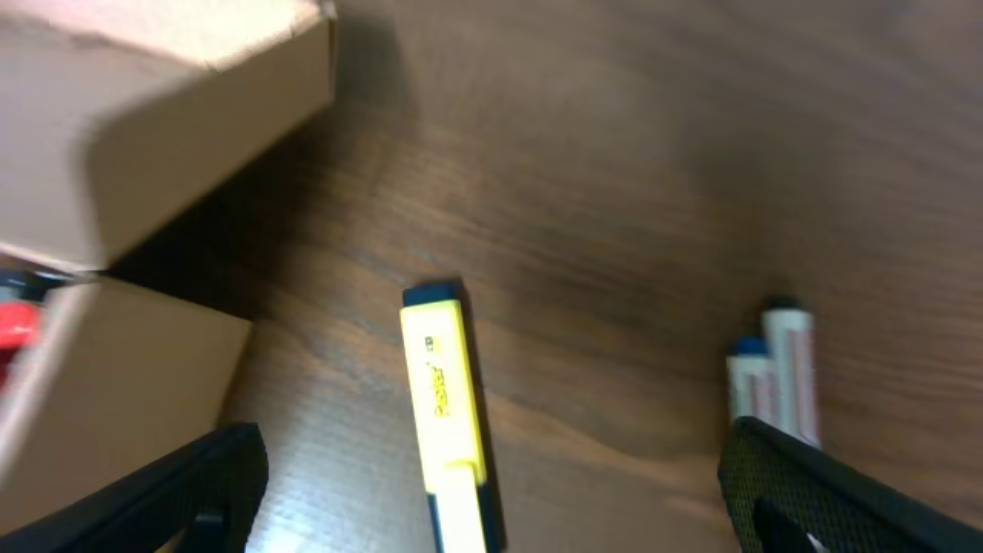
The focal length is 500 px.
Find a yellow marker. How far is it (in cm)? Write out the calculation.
Location: (441, 386)
Opposite edges: (416, 425), (477, 416)
Span in the image = sqrt((477 - 416)^2 + (425 - 416)^2) = 62 px
Actual span ≈ 2.5 cm
Distance from the camera = focal length * actual span / span in the image = 500 * 2.5 / 62 = 20.2 cm
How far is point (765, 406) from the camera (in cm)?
21.0
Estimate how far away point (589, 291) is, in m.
0.23
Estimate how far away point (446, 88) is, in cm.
25.3
